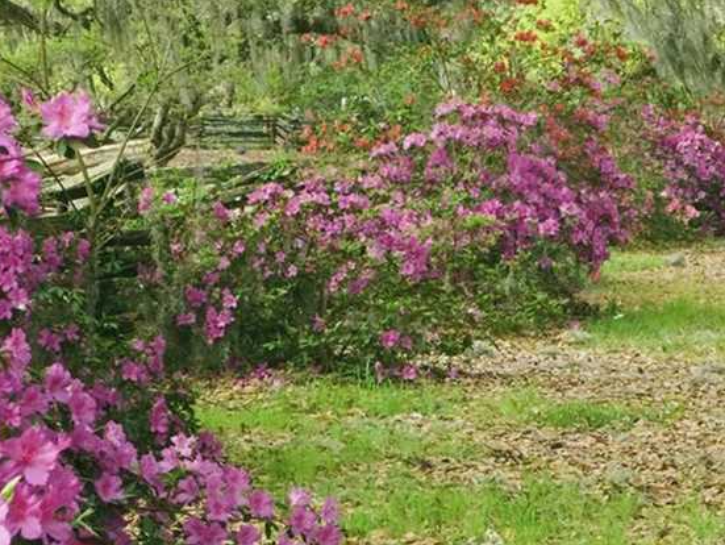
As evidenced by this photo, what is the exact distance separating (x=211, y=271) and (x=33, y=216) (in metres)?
5.57

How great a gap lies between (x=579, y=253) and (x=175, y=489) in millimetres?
9101

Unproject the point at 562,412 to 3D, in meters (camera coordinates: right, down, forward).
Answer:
(1.00, 0.70, 8.44)

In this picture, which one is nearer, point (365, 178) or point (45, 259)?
point (45, 259)

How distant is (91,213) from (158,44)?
7.22 metres

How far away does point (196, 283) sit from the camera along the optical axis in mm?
8965

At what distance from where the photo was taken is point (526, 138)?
1276 centimetres

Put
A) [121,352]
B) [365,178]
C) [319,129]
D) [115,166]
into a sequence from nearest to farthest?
[121,352] < [115,166] < [365,178] < [319,129]

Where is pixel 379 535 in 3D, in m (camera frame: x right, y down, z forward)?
(0.06, 0.97, 6.33)

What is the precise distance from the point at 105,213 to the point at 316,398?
302 cm

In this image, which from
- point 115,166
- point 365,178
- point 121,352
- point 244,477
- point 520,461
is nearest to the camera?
point 244,477

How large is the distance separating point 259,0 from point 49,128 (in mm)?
12900

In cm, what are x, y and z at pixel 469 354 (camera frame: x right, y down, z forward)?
(63, 48, 1002)

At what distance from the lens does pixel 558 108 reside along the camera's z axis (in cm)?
1362

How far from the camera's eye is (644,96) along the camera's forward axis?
57.7ft

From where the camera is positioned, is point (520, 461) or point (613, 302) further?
point (613, 302)

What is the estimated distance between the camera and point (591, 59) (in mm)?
14025

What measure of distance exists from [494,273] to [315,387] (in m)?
2.27

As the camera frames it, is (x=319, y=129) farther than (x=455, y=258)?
Yes

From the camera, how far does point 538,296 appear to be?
11.0 metres

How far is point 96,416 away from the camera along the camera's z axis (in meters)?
3.50

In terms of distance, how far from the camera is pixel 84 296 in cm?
441

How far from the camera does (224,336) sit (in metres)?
9.48
